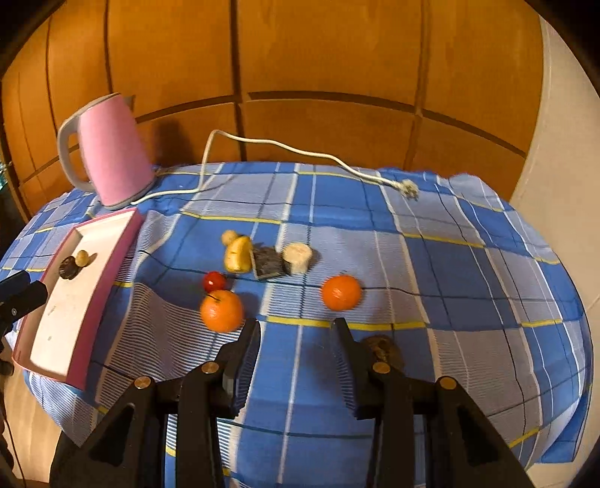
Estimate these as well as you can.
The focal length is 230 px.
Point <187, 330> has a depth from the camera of 0.205 m.
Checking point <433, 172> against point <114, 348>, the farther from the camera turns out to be point <433, 172>.
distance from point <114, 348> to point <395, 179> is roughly 0.533 m
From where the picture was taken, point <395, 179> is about 0.419 m away.
